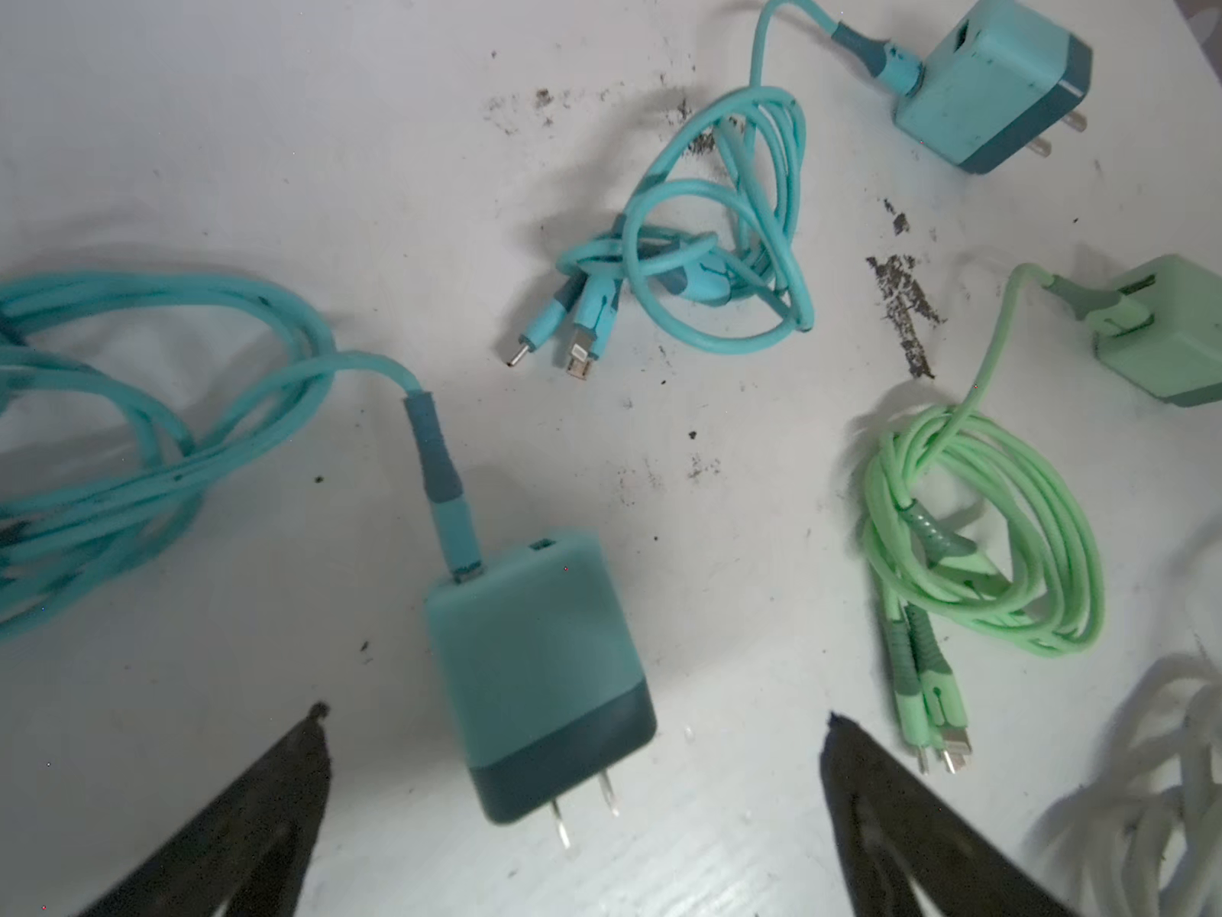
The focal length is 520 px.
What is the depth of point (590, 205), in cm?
16.7
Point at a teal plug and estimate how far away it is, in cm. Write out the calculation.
Position in the image: (539, 676)
Edge pixels: (456, 725), (639, 661)
Span in the image = √((639 − 456)² + (725 − 661)²) = 194 px
Actual span ≈ 4.0 cm
Depth = focal length × actual span / span in the image = 520 × 4.0 / 194 = 10.7 cm
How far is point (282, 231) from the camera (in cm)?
14.1
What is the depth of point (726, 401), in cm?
16.4
